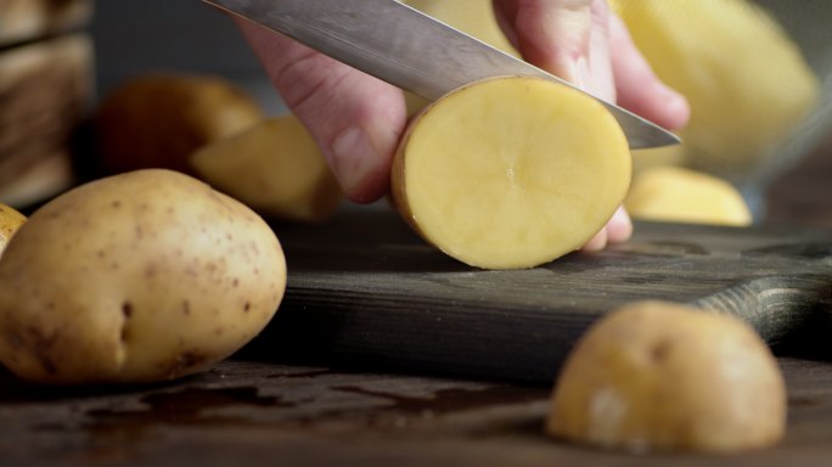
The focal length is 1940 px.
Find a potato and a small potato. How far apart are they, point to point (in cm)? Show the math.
Potato: at (511, 173), depth ≈ 53.4 cm
Small potato: at (670, 384), depth ≈ 41.5 cm
Gap in the image plane ≈ 5.6 cm
Depth gap = 53.4 - 41.5 = 11.9 cm
Straight-line distance = √(gap in the image plane² + depth gap²) = √(5.6² + 11.9²) = 13.2 cm
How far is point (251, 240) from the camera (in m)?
0.476
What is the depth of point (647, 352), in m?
0.419
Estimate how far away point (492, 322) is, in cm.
48.9
